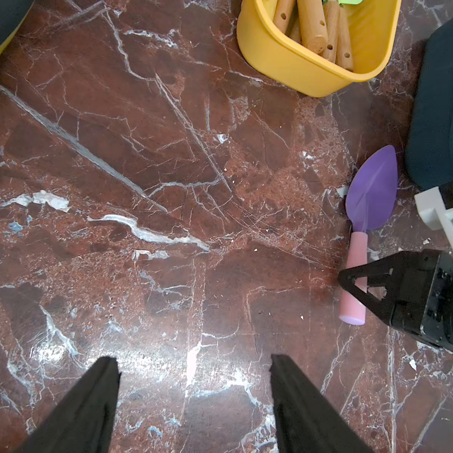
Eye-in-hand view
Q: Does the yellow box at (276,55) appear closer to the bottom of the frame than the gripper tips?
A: No
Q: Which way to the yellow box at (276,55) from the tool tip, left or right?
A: Right
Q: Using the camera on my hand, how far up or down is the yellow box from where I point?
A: Up: 11.5 centimeters
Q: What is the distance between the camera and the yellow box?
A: 25.3 centimeters
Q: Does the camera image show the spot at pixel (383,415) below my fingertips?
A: Yes
